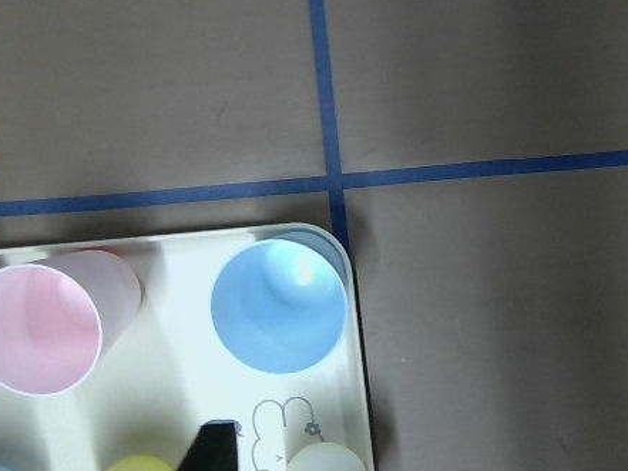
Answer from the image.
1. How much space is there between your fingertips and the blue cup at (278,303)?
11.4 inches.
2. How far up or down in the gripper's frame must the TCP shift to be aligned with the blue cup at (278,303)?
1.7 inches down.
